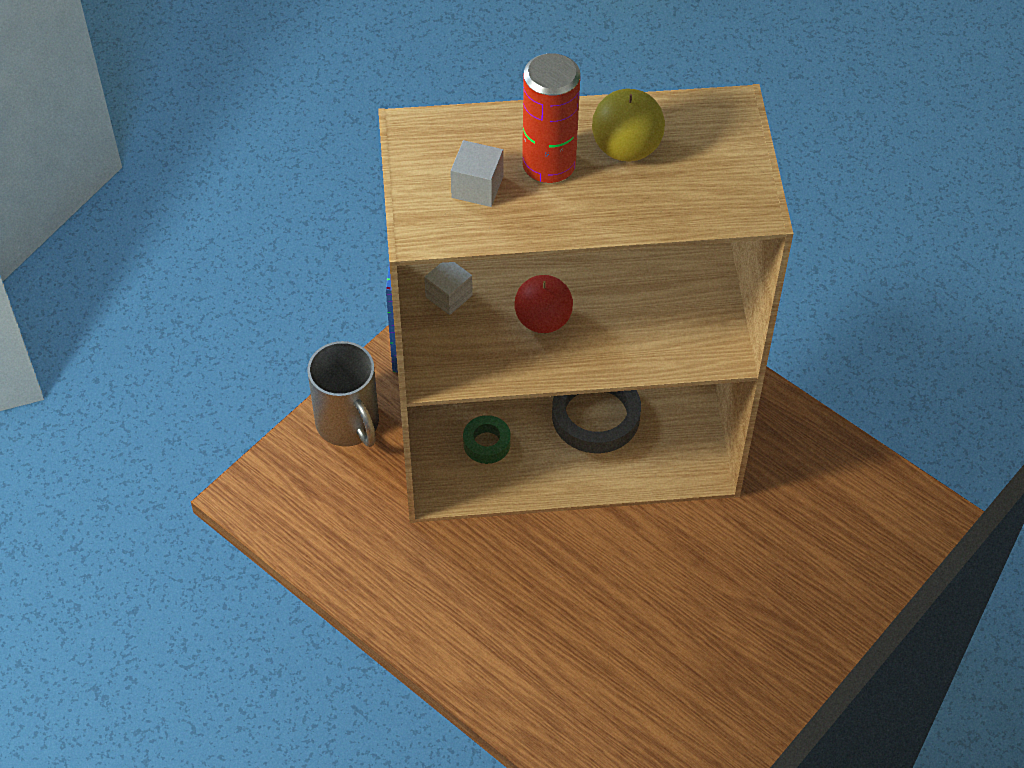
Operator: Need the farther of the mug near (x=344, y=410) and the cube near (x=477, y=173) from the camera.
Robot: mug
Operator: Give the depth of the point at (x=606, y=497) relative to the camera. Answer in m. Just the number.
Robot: 2.22
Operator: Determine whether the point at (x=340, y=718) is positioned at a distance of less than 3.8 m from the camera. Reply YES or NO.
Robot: YES.
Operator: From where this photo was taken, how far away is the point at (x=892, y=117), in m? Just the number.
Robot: 3.64
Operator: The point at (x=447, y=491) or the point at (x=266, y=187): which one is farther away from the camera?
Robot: point at (x=266, y=187)
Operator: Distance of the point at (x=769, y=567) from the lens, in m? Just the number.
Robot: 2.18
